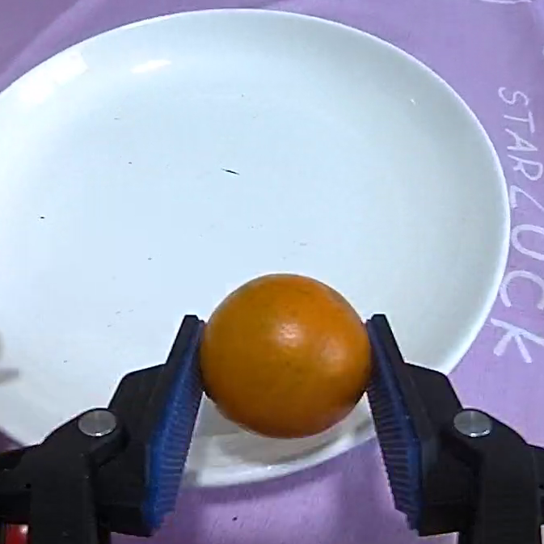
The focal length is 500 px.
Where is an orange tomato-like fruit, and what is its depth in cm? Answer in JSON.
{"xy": [283, 347], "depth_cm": 9.9}
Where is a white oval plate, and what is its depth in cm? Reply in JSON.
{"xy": [175, 158], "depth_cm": 24.5}
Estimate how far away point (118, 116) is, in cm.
26.5
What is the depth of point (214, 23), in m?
0.28
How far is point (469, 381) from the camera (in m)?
0.17
